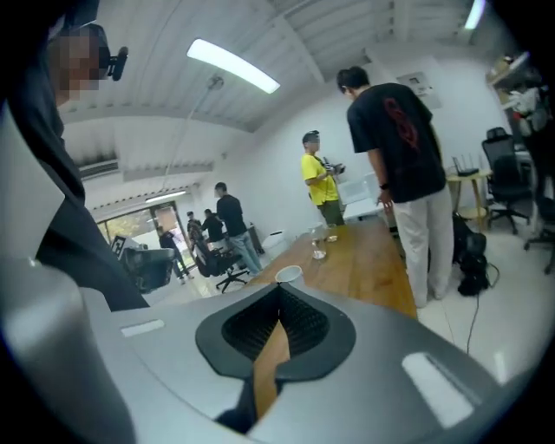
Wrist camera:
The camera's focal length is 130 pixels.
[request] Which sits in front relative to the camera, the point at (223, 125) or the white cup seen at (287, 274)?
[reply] white cup seen at (287, 274)
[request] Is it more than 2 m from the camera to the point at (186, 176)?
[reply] yep
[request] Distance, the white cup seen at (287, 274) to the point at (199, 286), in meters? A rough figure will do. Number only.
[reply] 3.1
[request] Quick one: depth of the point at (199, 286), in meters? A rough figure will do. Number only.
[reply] 2.5
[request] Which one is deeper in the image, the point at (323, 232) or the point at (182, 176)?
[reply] point at (182, 176)
